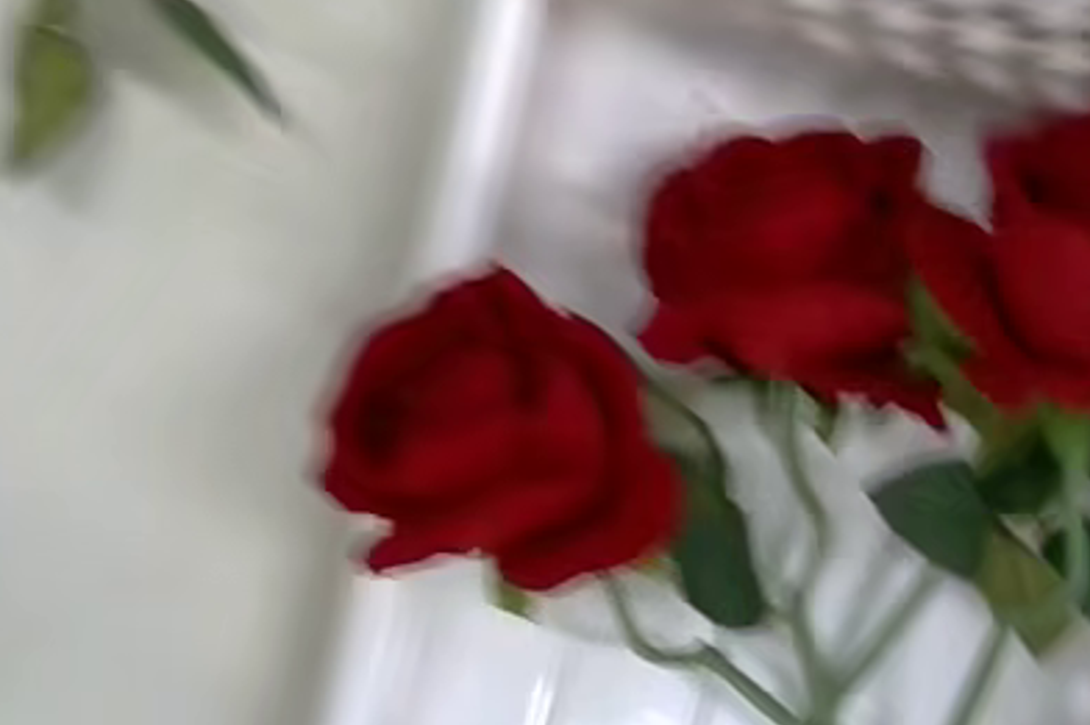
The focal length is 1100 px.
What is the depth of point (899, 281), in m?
0.275
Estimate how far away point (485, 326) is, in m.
0.266
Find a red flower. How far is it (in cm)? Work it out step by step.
Position in the image: (810, 262)
Edges: (649, 275), (907, 275)
Size in pixels = 907 - 649 = 258 px
Actual size ~ 6.6 cm
Distance = focal length * actual size / size in pixels = 1100 * 6.6 / 258 = 28.1 cm
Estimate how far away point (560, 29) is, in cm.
32.3
